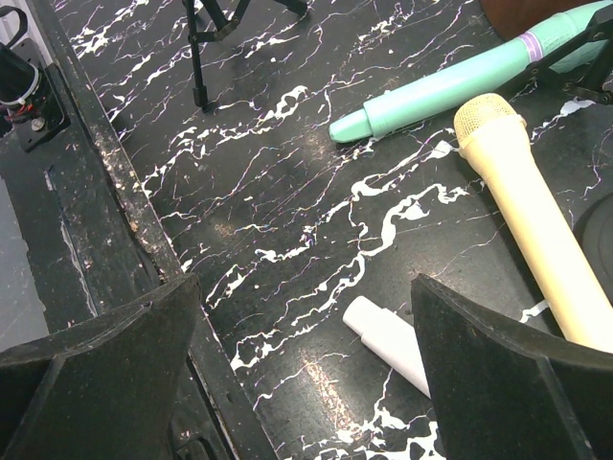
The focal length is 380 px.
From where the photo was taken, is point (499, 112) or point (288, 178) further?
point (288, 178)

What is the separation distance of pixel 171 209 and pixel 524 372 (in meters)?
0.36

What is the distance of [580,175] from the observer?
287mm

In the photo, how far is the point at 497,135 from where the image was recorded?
268 millimetres

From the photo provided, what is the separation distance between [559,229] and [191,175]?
1.074 feet

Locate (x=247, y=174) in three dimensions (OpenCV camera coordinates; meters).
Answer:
(-0.059, -0.058, 0.371)

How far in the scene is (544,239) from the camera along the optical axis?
25.1 cm

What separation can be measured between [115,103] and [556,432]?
519mm

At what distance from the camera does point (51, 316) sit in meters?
0.38

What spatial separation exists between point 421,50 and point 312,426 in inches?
13.78

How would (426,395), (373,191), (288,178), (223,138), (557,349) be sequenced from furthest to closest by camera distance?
(223,138)
(288,178)
(373,191)
(426,395)
(557,349)

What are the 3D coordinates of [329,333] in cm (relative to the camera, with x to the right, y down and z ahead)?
(1.8, 8.0, 30.2)

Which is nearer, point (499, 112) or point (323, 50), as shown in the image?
point (499, 112)

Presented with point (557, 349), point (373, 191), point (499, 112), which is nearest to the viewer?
point (557, 349)

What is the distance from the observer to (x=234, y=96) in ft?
1.34

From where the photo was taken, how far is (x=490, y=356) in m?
0.08

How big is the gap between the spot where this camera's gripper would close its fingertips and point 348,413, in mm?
177

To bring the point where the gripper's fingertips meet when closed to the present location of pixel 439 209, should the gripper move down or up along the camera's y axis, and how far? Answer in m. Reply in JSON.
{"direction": "up", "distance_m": 0.040}

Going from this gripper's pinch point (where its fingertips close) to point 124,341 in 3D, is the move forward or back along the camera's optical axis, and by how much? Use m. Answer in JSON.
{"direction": "back", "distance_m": 0.060}

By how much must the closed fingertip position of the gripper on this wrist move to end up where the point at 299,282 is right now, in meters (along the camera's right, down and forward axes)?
(-0.005, 0.022, 0.173)

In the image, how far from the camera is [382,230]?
31.6 centimetres

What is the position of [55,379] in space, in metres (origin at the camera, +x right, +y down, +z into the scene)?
(-0.044, 0.026, 0.065)

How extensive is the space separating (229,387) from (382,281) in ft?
0.51

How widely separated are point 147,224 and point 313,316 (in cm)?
20.5

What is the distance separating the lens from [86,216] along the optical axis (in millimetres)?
415

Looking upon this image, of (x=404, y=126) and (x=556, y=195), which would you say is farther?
(x=404, y=126)

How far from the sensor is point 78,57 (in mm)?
506
